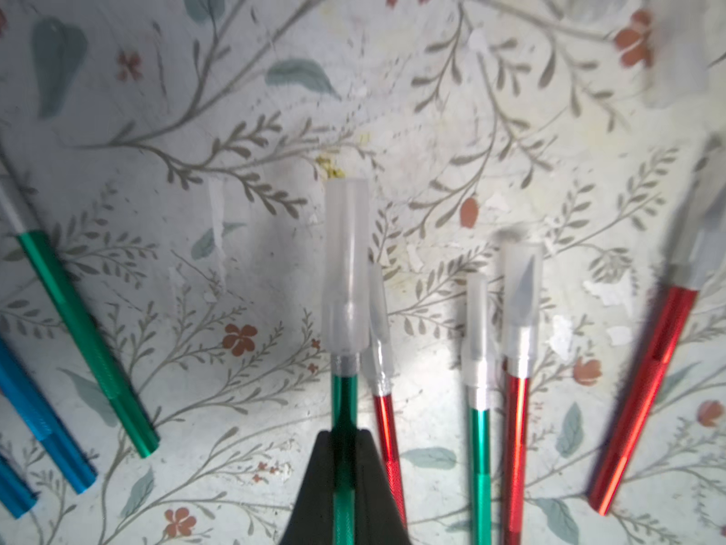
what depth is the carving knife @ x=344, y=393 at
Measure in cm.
8.2 centimeters
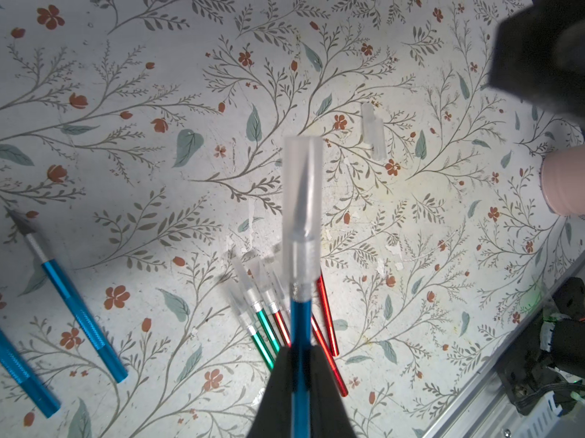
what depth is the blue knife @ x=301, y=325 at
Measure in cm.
7.4 centimeters
